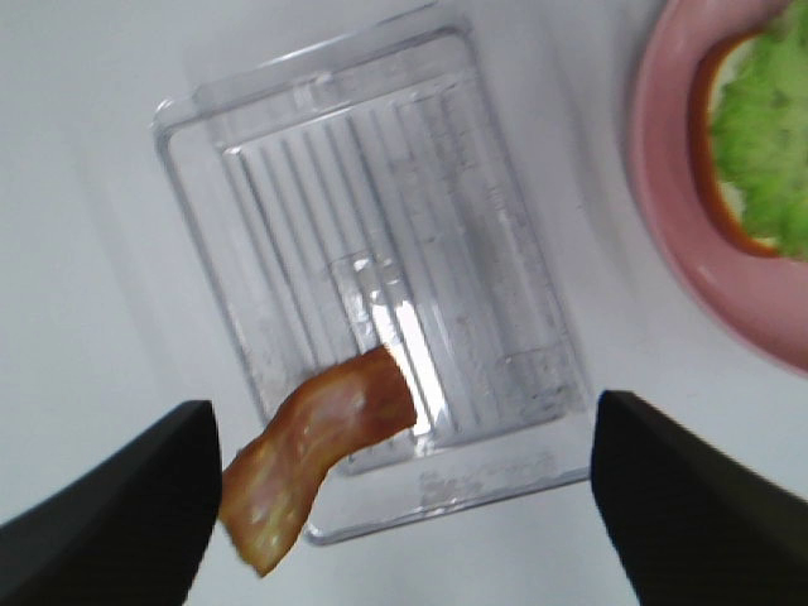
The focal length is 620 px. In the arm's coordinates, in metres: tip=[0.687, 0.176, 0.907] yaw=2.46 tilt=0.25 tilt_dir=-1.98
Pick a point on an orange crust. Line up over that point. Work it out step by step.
Orange crust: at (705, 173)
Where the gripper would land: (419, 296)
Error right in the image ≈ 0.120 m
Error up in the image ≈ 0.059 m
Image right, in the arm's axes = (cos(yaw), sin(yaw)) = (cos(2.46), sin(2.46)) = (-0.777, 0.630)
Image up, in the arm's axes = (-sin(yaw), cos(yaw)) = (-0.630, -0.777)
Move = error right · image right + error up · image up = 0.120 · (-0.777, 0.630) + 0.059 · (-0.630, -0.777) = (-0.130, 0.030) m
Target = tip + move = (0.687, 0.176) + (-0.130, 0.030) = (0.557, 0.206) m
Distance to move = √((-0.130)² + 0.030²) = 0.133 m
Lined up before moving (within 0.02 m)? 0.133 ≥ 0.02, so no
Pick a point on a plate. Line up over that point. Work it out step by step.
Plate: at (755, 296)
Where the gripper would land: (419, 296)
Error right in the image ≈ 0.150 m
Error up in the image ≈ 0.006 m
Image right, in the arm's axes = (cos(yaw), sin(yaw)) = (cos(2.46), sin(2.46)) = (-0.777, 0.630)
Image up, in the arm's axes = (-sin(yaw), cos(yaw)) = (-0.630, -0.777)
Move = error right · image right + error up · image up = 0.150 · (-0.777, 0.630) + 0.006 · (-0.630, -0.777) = (-0.120, 0.090) m
Target = tip + move = (0.687, 0.176) + (-0.120, 0.090) = (0.567, 0.266) m
Distance to move = √((-0.120)² + 0.090²) = 0.150 m
Lined up before moving (within 0.02 m)? 0.150 ≥ 0.02, so no
